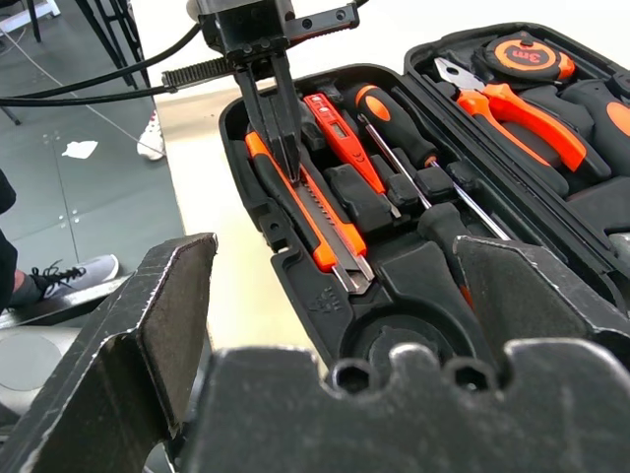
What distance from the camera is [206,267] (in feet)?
0.319

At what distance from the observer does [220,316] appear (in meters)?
0.215

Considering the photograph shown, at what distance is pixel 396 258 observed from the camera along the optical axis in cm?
20.7

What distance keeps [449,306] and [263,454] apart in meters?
0.163

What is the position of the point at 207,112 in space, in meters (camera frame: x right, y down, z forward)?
(-0.084, -0.100, 0.322)

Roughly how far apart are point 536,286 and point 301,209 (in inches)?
6.65

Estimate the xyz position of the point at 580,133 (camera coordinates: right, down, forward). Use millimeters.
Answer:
(176, -65, 252)

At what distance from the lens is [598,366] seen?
0.050 m

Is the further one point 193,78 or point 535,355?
point 193,78

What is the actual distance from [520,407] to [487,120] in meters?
0.252

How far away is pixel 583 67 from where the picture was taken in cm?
29.4

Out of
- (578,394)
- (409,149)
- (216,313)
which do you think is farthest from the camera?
(409,149)

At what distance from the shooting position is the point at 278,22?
0.722ft

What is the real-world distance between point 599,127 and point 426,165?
0.380 ft

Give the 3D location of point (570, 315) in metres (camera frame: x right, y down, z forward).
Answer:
(0.041, 0.013, 0.062)

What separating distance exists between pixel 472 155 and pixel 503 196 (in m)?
0.033

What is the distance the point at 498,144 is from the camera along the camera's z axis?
9.61 inches

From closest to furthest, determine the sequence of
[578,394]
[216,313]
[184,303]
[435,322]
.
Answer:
[578,394], [184,303], [435,322], [216,313]

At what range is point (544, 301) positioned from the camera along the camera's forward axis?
0.067m

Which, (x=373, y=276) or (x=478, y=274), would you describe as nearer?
(x=478, y=274)

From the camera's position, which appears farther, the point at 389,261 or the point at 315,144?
the point at 315,144

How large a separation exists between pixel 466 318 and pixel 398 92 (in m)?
0.182

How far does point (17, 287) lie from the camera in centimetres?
99.6
